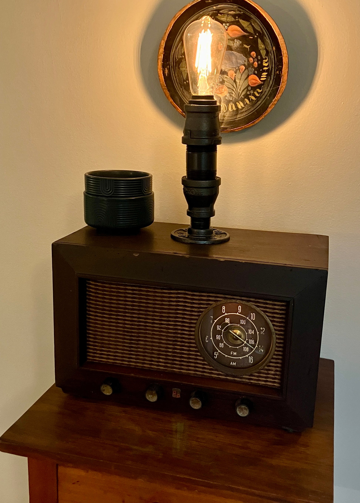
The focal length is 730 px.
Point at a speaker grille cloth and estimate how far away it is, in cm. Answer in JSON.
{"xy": [165, 330], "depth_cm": 111.0}
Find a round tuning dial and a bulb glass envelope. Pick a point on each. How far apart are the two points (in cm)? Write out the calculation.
Round tuning dial: at (235, 337), depth: about 108.5 cm
Bulb glass envelope: at (205, 54), depth: about 112.3 cm
Gap across the image: about 43.1 cm
Depth gap = 112.3 - 108.5 = 3.8 cm
Distance = sqrt(gap across the image^2 + depth gap^2) = sqrt(43.1^2 + 3.8^2) = 43.3 cm
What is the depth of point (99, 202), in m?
1.150
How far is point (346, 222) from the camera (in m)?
1.251
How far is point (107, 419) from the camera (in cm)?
111.4
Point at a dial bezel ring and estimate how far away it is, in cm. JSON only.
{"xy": [220, 365], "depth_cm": 110.1}
